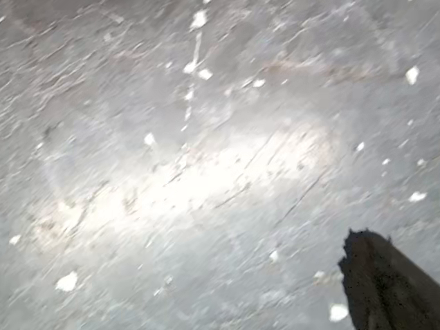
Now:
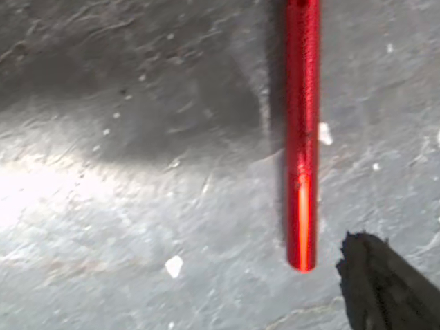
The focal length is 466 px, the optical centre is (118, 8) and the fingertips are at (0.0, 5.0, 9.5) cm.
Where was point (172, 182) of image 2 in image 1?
[411, 11]
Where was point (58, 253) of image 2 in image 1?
[335, 62]
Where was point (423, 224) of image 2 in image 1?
out of view
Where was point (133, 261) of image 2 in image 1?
[384, 70]
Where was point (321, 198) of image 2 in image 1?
out of view
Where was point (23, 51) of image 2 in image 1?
out of view
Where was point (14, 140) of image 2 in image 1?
out of view
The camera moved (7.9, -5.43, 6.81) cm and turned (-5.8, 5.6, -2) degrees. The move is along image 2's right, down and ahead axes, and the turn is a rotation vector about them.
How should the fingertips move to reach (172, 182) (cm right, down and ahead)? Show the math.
Same point in image 1: (411, 11)
Lens distortion: small
Without the rotation = (411, 11) rotated by (5.8, -5.6, 2) degrees = (352, -26)
Disparity in y = -26 - 182 = -208 px
Pixels from centre = -26 - 8 = -34 px
Depth = (focal length · move down - pixels from centre · move ahead) / disparity = (466 · (-5.43) - (-34) · 6.81) / (-208) = (-2530.38 - (-231.54)) / (-208) = -2298.84 / (-208) = 11.1 cm
Right of the camera ≈ 1.3 cm
Down from the camera ≈ 3.9 cm
From the fingertips = (right, down, depth) - fingertips = (1.3, 3.9, 11.1) - (0.0, 5.0, 9.5) = (1.3, -1.1, 1.6) cm
Would closing now pinch that exact spot? no
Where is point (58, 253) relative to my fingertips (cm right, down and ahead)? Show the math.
Same point in image 1: (335, 62)
Lens distortion: small
Without the rotation = (335, 62) rotated by (5.8, -5.6, 2) degrees = (279, 20)
Disparity in y = 20 - 253 = -233 px
Pixels from centre = 20 - 8 = 12 px
Depth = (focal length · move down - pixels from centre · move ahead) / disparity = (466 · (-5.43) - 12 · 6.81) / (-233) = (-2530.38 - 81.72) / (-233) = -2612.1 / (-233) = 11.2 cm
Right of the camera ≈ -1.4 cm
Down from the camera ≈ 5.5 cm
From the fingertips = (right, down, depth) - fingertips = (-1.4, 5.5, 11.2) - (0.0, 5.0, 9.5) = (-1.4, 0.5, 1.7) cm
Would closing now pinch that exact spot? maybe
